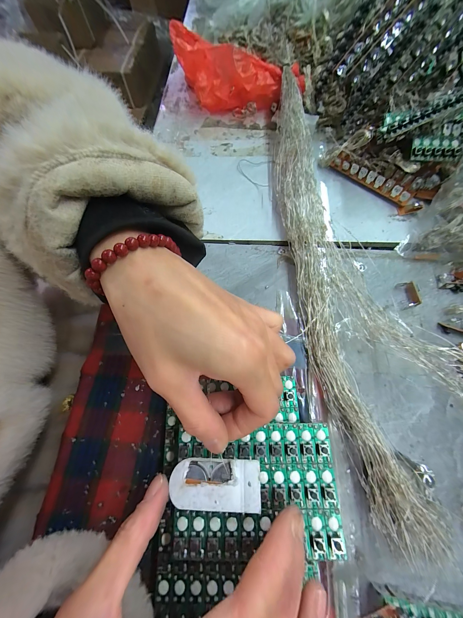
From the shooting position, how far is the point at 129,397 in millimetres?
185

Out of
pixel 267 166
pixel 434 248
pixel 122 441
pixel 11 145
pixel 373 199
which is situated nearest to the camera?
pixel 11 145

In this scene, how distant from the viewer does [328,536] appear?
0.127 meters

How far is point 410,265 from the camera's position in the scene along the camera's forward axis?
216mm

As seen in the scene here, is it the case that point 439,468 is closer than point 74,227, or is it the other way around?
point 74,227

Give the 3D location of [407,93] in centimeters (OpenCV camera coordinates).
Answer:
(16.4, -20.1, 21.5)

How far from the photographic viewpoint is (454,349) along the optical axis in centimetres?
18.7

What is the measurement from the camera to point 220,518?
0.433ft

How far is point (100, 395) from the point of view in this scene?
185mm

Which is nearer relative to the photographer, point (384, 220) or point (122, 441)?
point (122, 441)

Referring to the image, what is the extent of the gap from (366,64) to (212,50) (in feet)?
0.565

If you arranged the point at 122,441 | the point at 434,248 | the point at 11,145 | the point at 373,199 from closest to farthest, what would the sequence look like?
the point at 11,145, the point at 122,441, the point at 434,248, the point at 373,199

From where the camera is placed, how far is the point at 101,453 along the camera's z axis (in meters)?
0.173

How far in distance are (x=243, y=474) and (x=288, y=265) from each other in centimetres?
17.0

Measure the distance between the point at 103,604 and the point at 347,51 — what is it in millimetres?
431

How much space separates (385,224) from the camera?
0.227 m

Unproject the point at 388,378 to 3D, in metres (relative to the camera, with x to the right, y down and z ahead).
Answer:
(0.126, 0.056, 0.185)

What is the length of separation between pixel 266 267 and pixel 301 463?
158 millimetres

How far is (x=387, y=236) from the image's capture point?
0.223 metres

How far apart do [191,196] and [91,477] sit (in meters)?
0.209

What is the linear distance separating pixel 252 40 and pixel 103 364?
1.475 feet

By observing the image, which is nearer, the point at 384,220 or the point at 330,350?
the point at 330,350

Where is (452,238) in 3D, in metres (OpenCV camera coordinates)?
(0.194, -0.062, 0.202)
